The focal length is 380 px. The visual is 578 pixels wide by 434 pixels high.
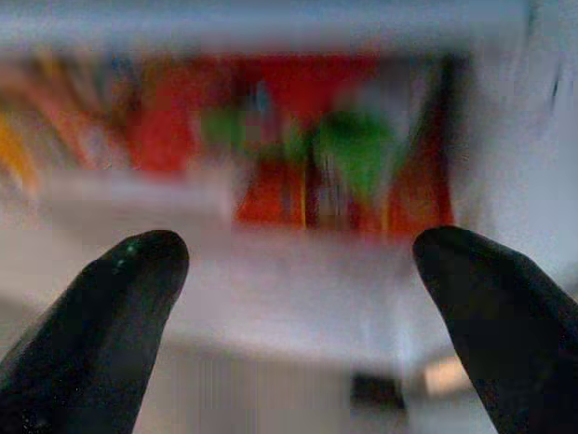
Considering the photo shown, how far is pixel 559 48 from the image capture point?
148mm

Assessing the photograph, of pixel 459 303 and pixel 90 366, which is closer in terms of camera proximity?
pixel 90 366

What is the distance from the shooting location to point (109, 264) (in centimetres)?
7.8

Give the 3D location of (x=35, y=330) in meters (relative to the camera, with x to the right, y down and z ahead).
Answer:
(-0.043, 0.019, 0.064)

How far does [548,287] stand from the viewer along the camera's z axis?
6.7 cm

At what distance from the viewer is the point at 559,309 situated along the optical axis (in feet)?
0.206

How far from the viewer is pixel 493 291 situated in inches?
2.85

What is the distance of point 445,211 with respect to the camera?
31.5cm

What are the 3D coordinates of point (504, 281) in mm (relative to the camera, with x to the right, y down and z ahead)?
(40, 12, 70)

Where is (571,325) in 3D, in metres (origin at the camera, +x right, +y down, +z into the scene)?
(0.045, 0.017, 0.060)

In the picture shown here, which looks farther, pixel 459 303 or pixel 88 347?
pixel 459 303

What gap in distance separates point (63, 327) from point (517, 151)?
211 millimetres

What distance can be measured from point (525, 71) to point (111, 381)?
205 millimetres

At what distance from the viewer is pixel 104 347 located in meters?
0.061

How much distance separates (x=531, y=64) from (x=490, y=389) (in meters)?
0.157

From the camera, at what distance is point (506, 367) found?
7.1cm

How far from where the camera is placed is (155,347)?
0.083 meters
